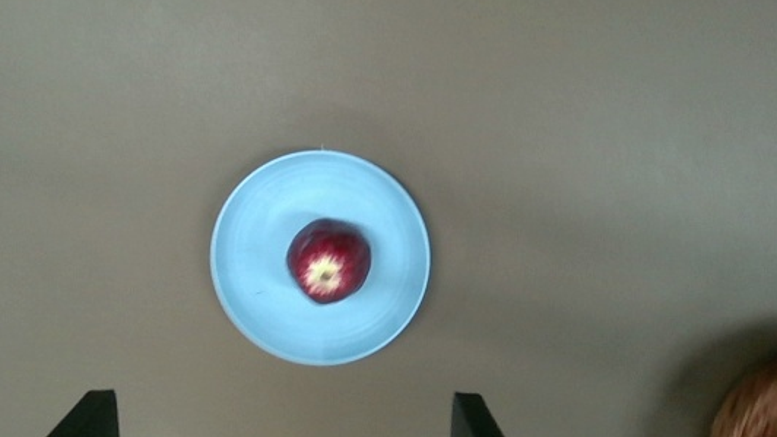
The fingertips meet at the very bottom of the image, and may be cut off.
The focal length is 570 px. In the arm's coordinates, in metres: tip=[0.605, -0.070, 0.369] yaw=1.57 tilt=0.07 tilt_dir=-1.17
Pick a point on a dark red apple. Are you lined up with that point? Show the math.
Dark red apple: pixel (330, 253)
Where the gripper would land: (332, 246)
Offset right in the image ≈ -0.002 m
Offset up in the image ≈ -0.005 m
Image right, in the arm's axes = (cos(yaw), sin(yaw)) = (cos(1.57), sin(1.57)) = (0.001, 1.000)
Image up, in the arm's axes = (-sin(yaw), cos(yaw)) = (-1.000, 0.001)
Move = offset right * image right + offset up * image up = -0.002 * (0.001, 1.000) + (-0.005) * (-1.000, 0.001) = (0.005, -0.002) m
Target = tip + move = (0.605, -0.070) + (0.005, -0.002) = (0.610, -0.072) m
Length of the move = sqrt(0.005^2 + (-0.002)^2) = 0.005 m
Lined up (within 0.02 m)? 0.005 < 0.02, so yes
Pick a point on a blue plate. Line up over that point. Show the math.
Blue plate: pixel (301, 187)
Where the gripper would land: (332, 246)
Offset right in the image ≈ -0.031 m
Offset up in the image ≈ 0.042 m
Image right, in the arm's axes = (cos(yaw), sin(yaw)) = (cos(1.57), sin(1.57)) = (0.001, 1.000)
Image up, in the arm's axes = (-sin(yaw), cos(yaw)) = (-1.000, 0.001)
Move = offset right * image right + offset up * image up = -0.031 * (0.001, 1.000) + 0.042 * (-1.000, 0.001) = (-0.042, -0.031) m
Target = tip + move = (0.605, -0.070) + (-0.042, -0.031) = (0.563, -0.101) m
Length of the move = sqrt((-0.042)^2 + (-0.031)^2) = 0.052 m
Lined up before moving (within 0.02 m)? 0.052 >= 0.02, so no
